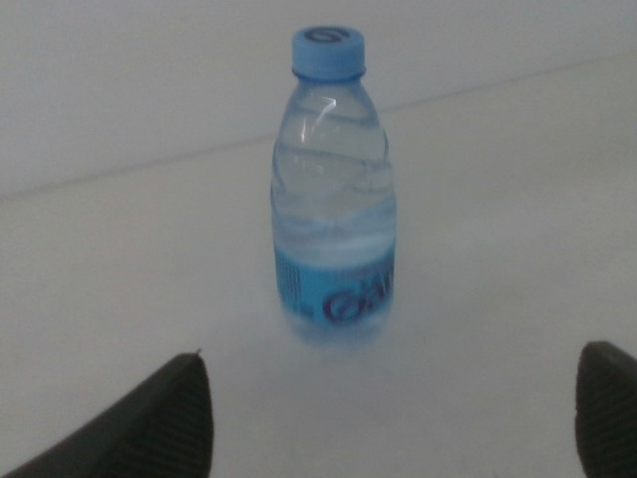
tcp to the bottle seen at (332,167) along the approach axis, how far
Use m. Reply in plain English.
About 0.168 metres.

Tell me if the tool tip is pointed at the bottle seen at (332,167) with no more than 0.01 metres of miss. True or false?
false

